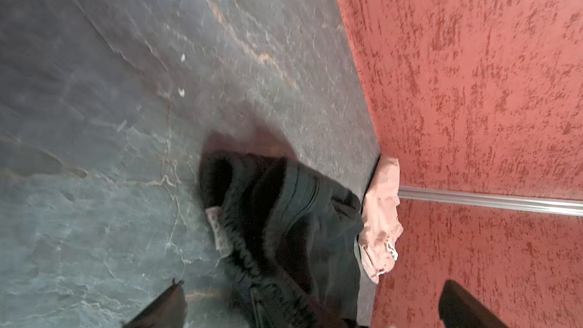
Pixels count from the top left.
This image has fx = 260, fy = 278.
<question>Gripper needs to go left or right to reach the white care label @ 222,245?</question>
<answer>Left</answer>
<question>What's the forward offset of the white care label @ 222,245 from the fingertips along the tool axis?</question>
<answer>Roughly 120 millimetres</answer>
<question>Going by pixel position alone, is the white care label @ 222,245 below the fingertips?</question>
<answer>No</answer>
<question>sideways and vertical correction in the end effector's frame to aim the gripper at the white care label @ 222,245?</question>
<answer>83 millimetres left, 98 millimetres down</answer>
